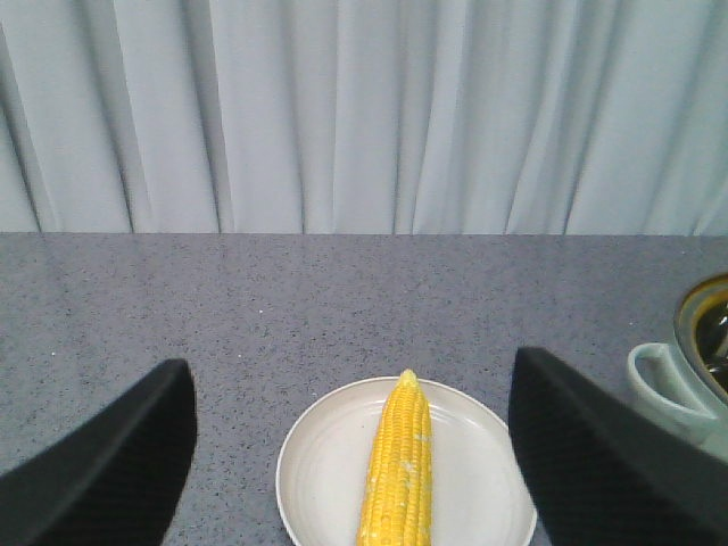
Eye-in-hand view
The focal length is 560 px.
What's the range from the camera to the white plate seen at (x=331, y=465)? In millimetres, please. Roughly is fine. Answer: 458 millimetres
What's the straight distance from point (x=71, y=387) over to the white plate seen at (x=331, y=465)? In millimetres, please. Roughly is fine. Answer: 272 millimetres
Estimate depth: point (x=140, y=469). In millimetres, please. Roughly is fine. Answer: 92 millimetres
700 millimetres: is point (x=209, y=506) farther than that from the camera? Answer: No
